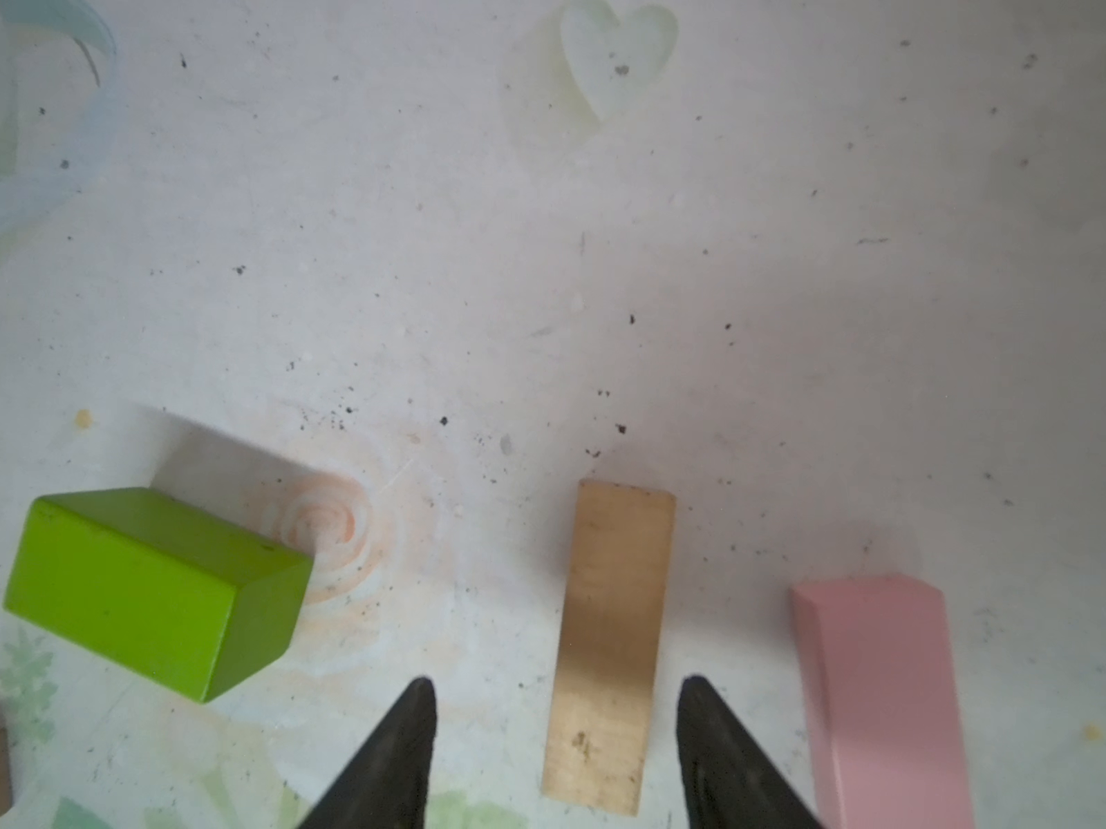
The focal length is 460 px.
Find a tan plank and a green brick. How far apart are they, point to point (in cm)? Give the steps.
Tan plank: at (623, 516), depth ≈ 11.6 cm
Green brick: at (139, 577), depth ≈ 11.4 cm
Difference across the image ≈ 12.0 cm
Depth difference = 11.6 - 11.4 = 0.2 cm
Straight-line distance = √(difference across the image² + depth difference²) = √(12.0² + 0.2²) = 12.0 cm
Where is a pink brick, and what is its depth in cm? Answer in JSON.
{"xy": [872, 626], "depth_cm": 10.9}
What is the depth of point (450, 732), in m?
0.134
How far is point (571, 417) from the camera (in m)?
0.132
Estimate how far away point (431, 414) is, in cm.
13.7
